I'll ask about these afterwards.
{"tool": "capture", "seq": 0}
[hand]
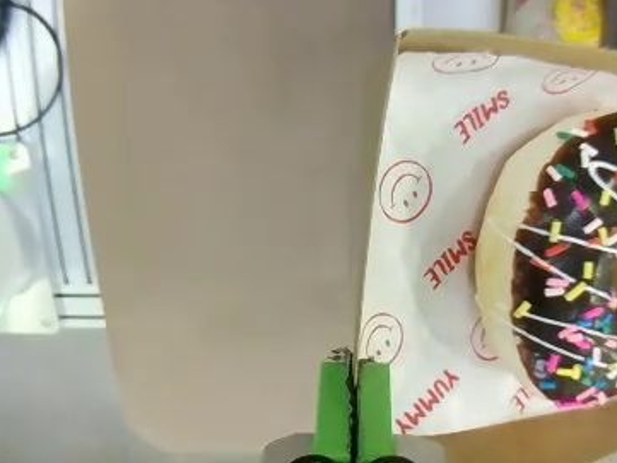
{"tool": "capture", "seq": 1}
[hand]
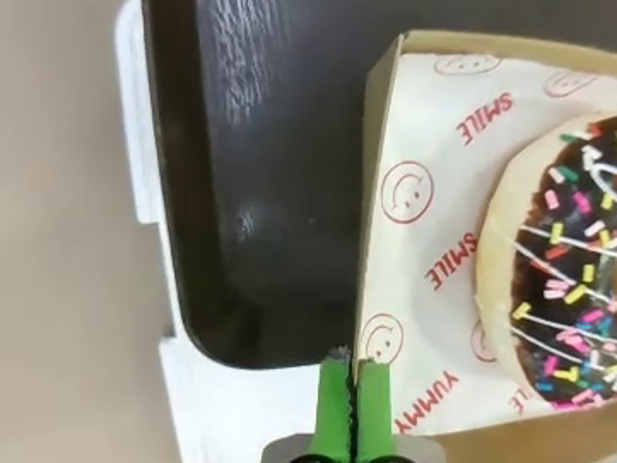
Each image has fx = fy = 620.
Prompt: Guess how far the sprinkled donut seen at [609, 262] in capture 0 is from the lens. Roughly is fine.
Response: 6 inches

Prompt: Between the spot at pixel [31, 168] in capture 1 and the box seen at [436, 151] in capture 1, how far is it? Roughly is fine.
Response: 16 inches

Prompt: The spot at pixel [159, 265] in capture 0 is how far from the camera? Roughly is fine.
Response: 21 inches

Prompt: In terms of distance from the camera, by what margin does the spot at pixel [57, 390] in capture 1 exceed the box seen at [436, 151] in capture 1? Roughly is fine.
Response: 14 inches

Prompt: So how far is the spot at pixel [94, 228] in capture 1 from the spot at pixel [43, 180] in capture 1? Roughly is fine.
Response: 2 inches

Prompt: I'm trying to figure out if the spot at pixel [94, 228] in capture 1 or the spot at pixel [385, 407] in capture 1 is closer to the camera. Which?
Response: The spot at pixel [385, 407] in capture 1

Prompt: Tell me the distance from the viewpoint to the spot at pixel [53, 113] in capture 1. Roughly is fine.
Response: 18 inches

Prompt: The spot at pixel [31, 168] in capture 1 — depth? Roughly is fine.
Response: 18 inches

